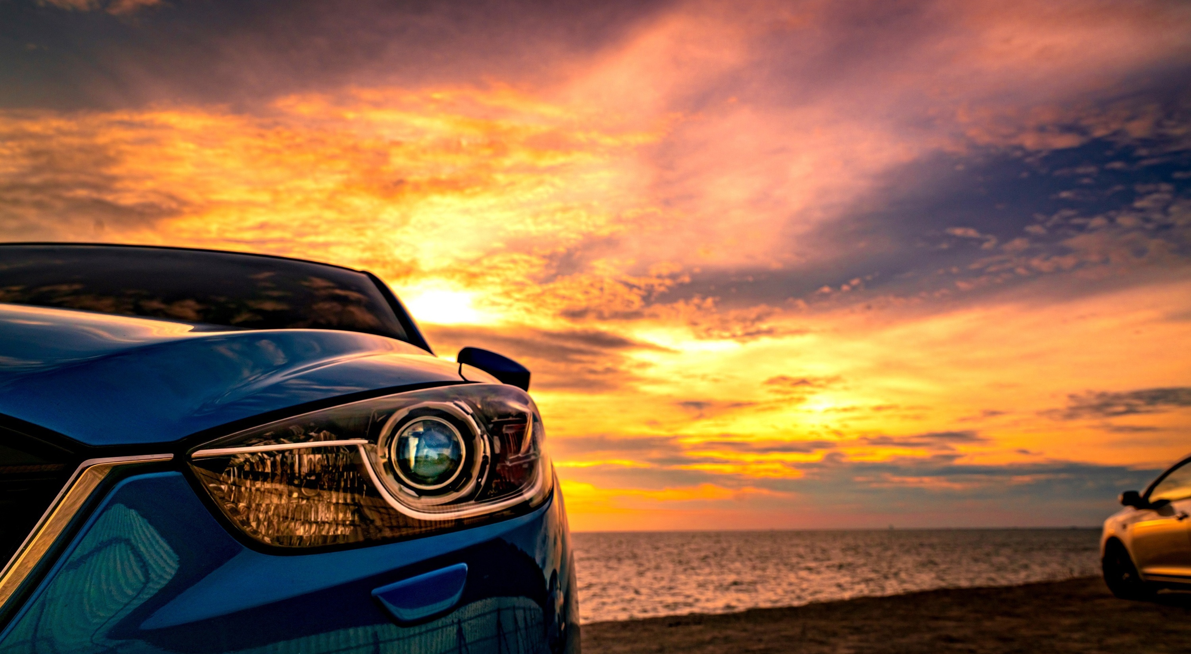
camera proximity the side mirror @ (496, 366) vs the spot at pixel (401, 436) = the spot at pixel (401, 436)
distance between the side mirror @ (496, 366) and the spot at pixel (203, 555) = 1.12 meters
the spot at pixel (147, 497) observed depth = 1.48 meters
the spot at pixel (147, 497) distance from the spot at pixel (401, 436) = 0.43 meters
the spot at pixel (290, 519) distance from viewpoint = 1.57 meters
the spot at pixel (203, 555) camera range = 1.47 meters
